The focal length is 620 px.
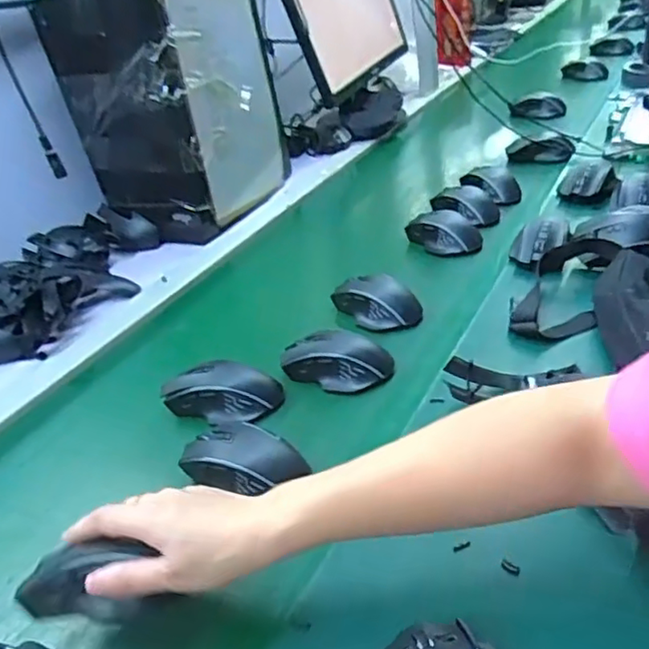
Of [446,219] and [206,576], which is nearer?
[206,576]

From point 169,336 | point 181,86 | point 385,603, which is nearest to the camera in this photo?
point 385,603

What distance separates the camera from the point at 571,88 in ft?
4.734

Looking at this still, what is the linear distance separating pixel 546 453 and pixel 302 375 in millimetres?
343

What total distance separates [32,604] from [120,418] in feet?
0.900

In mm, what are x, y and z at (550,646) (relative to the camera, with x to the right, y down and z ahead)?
(144, 206, 363)

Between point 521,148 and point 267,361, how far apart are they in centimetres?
60.7

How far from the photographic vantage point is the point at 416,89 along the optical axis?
1.538m

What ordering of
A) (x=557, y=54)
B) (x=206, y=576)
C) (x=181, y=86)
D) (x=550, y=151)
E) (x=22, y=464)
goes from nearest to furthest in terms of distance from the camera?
(x=206, y=576) → (x=22, y=464) → (x=181, y=86) → (x=550, y=151) → (x=557, y=54)

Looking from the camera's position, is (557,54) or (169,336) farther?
(557,54)

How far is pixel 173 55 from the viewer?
0.901 meters

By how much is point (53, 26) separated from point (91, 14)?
0.073 m

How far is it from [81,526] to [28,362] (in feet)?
1.374

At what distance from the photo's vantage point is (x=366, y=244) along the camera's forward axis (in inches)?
40.85

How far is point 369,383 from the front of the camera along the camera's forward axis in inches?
24.11

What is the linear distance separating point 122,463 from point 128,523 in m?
0.239

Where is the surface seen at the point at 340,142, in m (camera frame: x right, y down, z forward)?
(0.039, -0.341, 1.259)

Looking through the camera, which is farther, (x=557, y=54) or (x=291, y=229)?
(x=557, y=54)

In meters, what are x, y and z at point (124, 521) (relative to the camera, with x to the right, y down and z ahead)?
(-0.120, 0.120, 0.385)

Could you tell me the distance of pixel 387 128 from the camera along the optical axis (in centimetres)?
130.0

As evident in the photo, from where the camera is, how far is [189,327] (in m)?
0.784

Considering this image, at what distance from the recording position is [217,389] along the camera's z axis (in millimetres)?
610

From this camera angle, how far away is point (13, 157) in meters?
1.068
